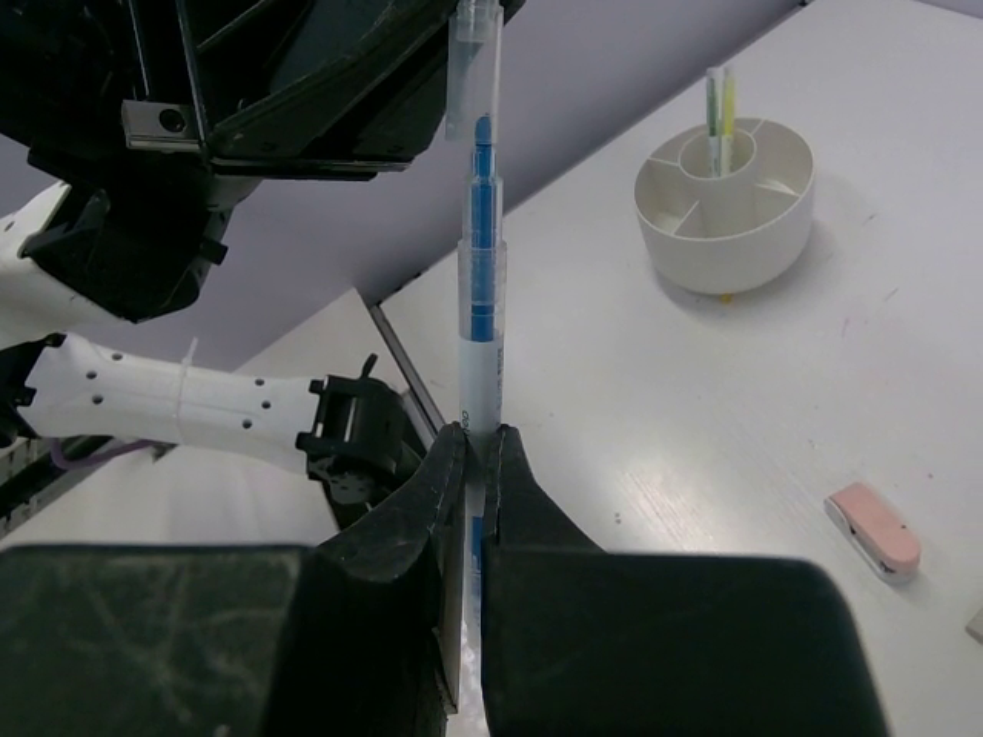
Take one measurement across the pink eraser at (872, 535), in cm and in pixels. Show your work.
Real size ≈ 3.7 cm
Edge pixels: (856, 549), (898, 514)
Size in pixels = sqrt((898 - 856)^2 + (549 - 514)^2) = 55 px
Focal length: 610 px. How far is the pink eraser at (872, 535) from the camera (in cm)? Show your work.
Depth = focal length * real size / size in pixels = 610 * 3.7 / 55 = 41.0 cm
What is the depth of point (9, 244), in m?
0.283
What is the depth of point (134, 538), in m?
0.671
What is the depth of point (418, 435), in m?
0.606
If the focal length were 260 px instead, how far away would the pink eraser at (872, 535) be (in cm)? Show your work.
Depth = focal length * real size / size in pixels = 260 * 3.7 / 55 = 17.5 cm
